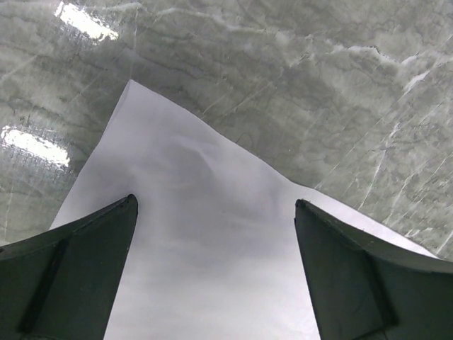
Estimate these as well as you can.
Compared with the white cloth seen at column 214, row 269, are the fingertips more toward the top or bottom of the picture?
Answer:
The fingertips are nearer the top of the picture than the white cloth seen at column 214, row 269.
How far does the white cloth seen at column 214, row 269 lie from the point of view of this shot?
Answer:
Relative to the camera, the white cloth sits at a depth of 187 millimeters.
